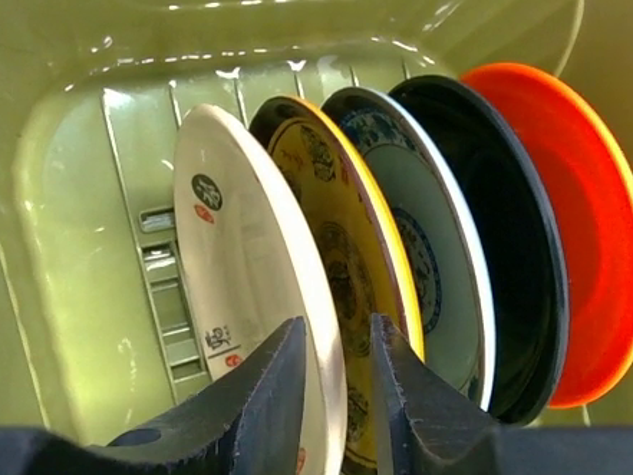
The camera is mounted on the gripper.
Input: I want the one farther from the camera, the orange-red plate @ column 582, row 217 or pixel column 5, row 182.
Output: Pixel column 5, row 182
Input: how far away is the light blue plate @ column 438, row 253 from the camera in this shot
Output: 7.2 inches
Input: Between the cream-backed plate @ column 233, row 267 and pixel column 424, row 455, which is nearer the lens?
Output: Pixel column 424, row 455
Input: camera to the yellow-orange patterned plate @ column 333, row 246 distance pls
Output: 8.0 inches
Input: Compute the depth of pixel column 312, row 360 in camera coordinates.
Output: 6.0 inches
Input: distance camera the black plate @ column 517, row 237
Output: 7.1 inches
